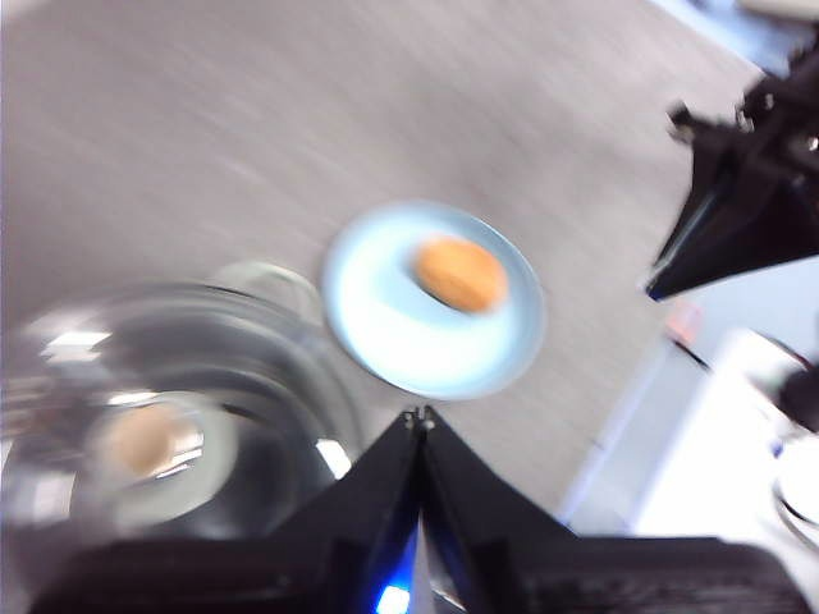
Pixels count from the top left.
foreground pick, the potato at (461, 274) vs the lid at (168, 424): lid
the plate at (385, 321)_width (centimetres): 22.0
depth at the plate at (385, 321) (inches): 21.1
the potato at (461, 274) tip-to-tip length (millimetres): 95
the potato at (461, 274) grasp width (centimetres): 6.3
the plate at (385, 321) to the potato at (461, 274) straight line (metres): 0.082
